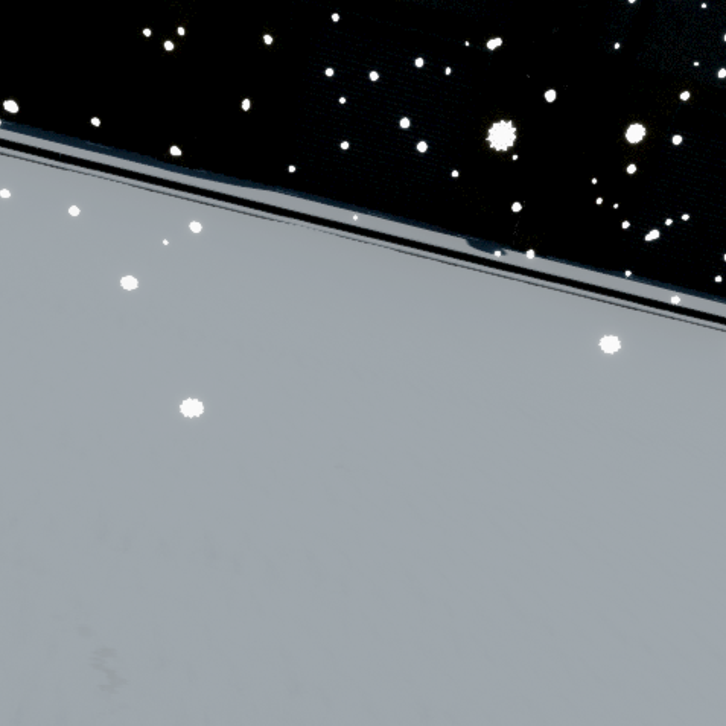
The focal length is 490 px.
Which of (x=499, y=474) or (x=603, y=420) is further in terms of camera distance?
(x=603, y=420)

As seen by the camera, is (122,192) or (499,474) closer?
(499,474)

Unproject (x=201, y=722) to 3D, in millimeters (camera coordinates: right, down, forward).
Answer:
(-693, 1558, 2174)

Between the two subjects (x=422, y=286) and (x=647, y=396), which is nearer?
(x=647, y=396)

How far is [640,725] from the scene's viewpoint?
2.48m

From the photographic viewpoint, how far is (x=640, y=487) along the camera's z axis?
447 centimetres

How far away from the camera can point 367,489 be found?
12.1ft

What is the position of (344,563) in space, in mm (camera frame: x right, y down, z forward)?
(-106, 1252, 3060)

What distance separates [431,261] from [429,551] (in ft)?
28.3

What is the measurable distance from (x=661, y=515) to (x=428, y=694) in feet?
9.46

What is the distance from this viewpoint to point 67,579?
2.65 meters

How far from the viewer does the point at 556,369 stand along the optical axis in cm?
673

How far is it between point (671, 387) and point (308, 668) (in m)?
6.86

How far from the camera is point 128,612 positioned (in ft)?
8.35

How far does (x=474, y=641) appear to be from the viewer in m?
2.74

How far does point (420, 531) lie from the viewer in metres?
3.42

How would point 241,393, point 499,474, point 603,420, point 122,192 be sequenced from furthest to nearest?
point 122,192 > point 603,420 > point 241,393 > point 499,474

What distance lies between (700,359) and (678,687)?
7.69m

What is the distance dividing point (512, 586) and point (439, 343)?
3.93 meters

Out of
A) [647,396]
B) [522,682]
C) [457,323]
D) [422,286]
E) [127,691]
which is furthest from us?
[422,286]

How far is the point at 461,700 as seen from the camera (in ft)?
8.02

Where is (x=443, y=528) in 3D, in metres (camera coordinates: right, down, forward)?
(0.59, 1.20, 3.49)

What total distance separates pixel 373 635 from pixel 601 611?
158 centimetres
